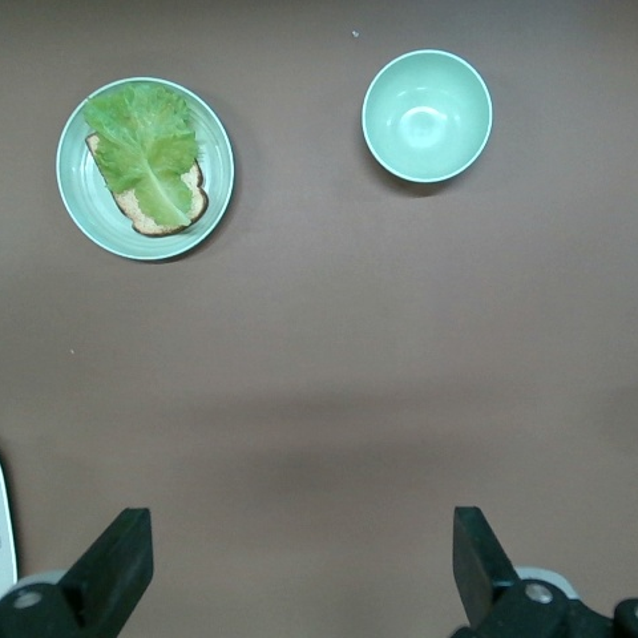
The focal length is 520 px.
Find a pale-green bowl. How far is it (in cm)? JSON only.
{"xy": [428, 103], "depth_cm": 56.8}
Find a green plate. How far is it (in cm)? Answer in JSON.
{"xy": [85, 196], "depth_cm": 58.4}
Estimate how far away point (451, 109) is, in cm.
56.5
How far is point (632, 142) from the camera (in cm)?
58.2
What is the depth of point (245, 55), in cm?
58.1
